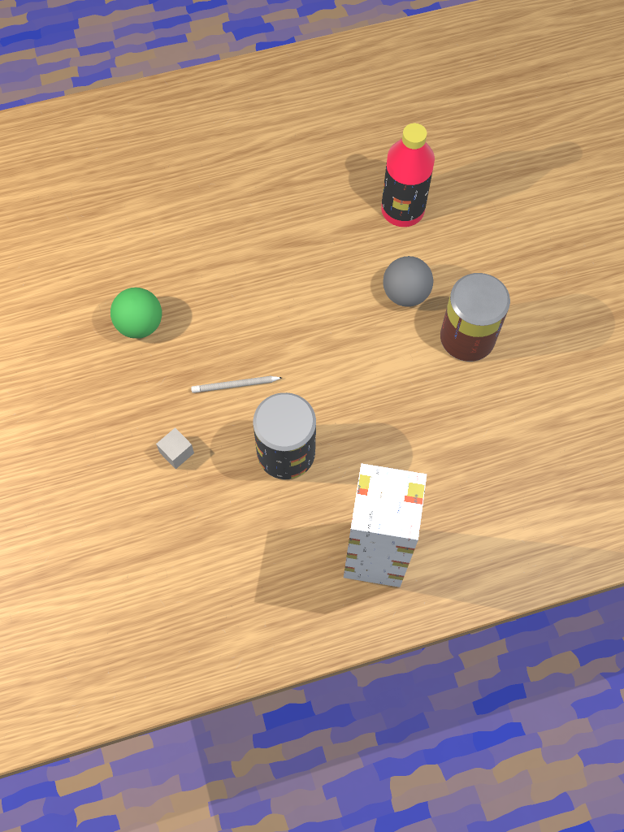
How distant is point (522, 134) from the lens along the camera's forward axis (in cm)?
147.4

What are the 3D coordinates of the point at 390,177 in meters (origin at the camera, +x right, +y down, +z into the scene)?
(0.103, -0.314, 1.328)

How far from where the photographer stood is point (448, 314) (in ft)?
4.155

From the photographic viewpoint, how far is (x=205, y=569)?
4.008 ft

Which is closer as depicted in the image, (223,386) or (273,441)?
(273,441)

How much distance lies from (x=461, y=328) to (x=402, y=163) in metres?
0.230

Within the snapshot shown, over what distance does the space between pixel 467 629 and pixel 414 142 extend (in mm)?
603

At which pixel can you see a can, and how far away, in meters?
(474, 316), 1.233 meters

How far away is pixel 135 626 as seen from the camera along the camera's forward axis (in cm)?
119.4

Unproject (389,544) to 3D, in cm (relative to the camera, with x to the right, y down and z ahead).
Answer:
(8.1, 13.5, 105.3)

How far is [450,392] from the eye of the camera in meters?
1.314

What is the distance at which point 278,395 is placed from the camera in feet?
3.907

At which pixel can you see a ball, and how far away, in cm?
[408, 281], 130.6 cm

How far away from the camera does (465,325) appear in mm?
1243

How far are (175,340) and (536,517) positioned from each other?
0.520 meters

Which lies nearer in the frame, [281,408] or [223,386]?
[281,408]

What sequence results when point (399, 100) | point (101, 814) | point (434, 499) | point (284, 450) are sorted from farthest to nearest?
point (101, 814)
point (399, 100)
point (434, 499)
point (284, 450)

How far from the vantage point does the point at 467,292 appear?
124.6cm

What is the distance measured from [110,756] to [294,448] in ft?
3.063
